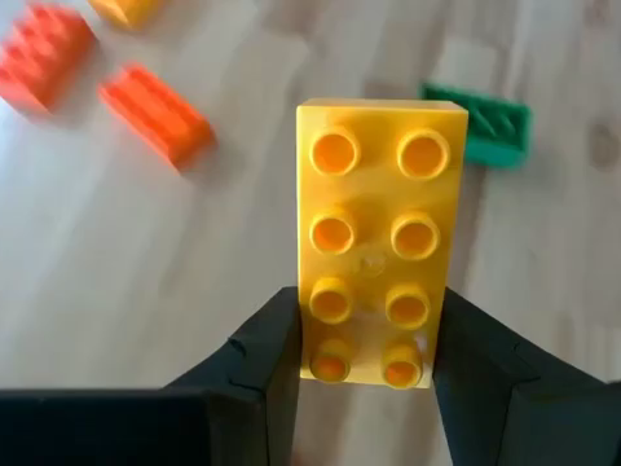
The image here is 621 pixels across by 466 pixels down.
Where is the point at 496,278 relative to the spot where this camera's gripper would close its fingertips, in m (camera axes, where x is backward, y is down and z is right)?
(-0.114, 0.005, 0.087)

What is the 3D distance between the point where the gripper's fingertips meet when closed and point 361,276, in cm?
2.4

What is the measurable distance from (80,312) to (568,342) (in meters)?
0.257

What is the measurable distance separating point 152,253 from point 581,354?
235mm

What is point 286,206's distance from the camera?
24.2 cm

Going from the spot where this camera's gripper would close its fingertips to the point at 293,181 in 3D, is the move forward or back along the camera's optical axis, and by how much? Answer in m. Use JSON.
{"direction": "forward", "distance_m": 0.138}

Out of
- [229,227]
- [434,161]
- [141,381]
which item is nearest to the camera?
[434,161]

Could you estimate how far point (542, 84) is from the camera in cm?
26.2

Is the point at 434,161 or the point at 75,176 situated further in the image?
the point at 75,176

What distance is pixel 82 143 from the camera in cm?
26.1

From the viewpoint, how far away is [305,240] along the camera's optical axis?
0.286 ft

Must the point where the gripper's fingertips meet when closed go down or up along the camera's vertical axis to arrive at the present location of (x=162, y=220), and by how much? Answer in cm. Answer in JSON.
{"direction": "up", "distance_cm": 2.7}

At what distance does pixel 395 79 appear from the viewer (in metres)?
0.268

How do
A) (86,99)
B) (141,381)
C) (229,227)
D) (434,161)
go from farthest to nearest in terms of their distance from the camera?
(86,99)
(229,227)
(141,381)
(434,161)

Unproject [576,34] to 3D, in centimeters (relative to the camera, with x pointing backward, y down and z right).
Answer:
(-27.5, -13.4, 18.0)

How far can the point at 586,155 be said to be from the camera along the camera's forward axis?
245 millimetres

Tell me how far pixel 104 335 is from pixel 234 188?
0.346 ft

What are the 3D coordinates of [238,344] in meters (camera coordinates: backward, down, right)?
(-0.073, 0.019, -0.012)

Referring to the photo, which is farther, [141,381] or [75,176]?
[75,176]

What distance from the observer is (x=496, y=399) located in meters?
0.067

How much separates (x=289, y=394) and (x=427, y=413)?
0.149 meters

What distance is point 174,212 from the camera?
0.798 ft

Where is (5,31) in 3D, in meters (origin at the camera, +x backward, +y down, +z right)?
(-0.292, -0.137, -0.208)

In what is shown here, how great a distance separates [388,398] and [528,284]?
0.318ft

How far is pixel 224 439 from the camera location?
0.040 meters

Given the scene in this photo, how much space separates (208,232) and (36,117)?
0.457 feet

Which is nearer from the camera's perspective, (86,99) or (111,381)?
(111,381)
